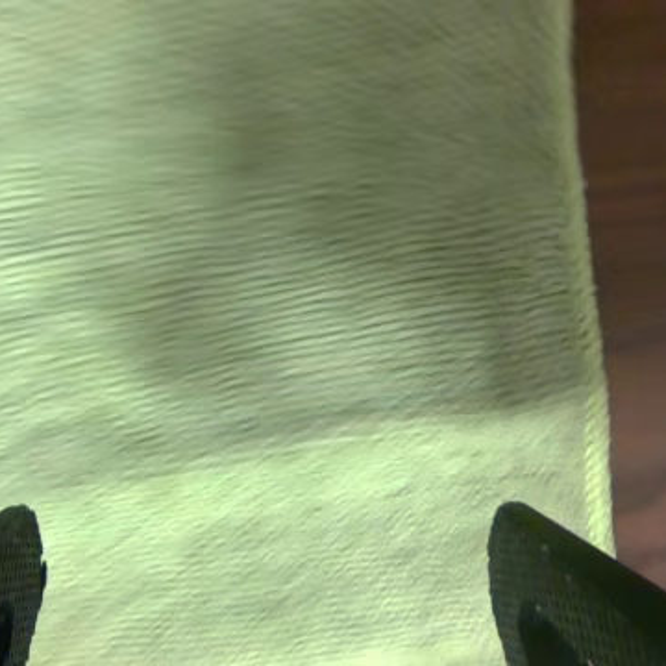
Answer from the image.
The lateral and vertical move bringing the gripper in line with the cloth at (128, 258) is 3 centimetres to the left and 3 centimetres up.
In the pointing direction, the distance still to close between the jaws and the cloth is 4 centimetres.
